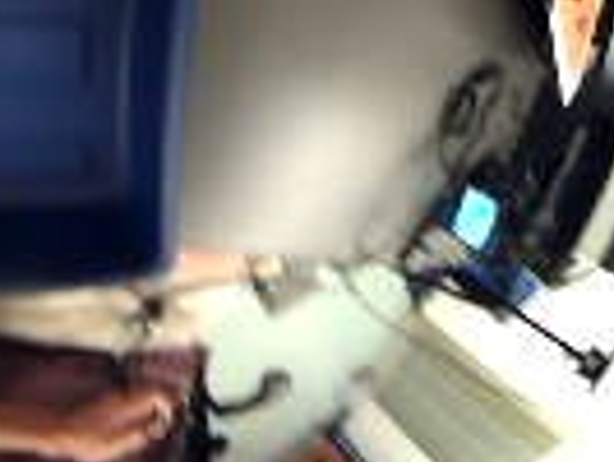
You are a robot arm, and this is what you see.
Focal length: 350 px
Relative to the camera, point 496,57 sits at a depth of eighteen inches.
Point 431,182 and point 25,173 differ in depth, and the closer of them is point 25,173.
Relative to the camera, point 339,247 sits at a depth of nineteen inches.
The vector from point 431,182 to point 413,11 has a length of ten inches.
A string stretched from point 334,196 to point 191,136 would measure eight inches.
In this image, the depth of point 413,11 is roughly thirteen inches.
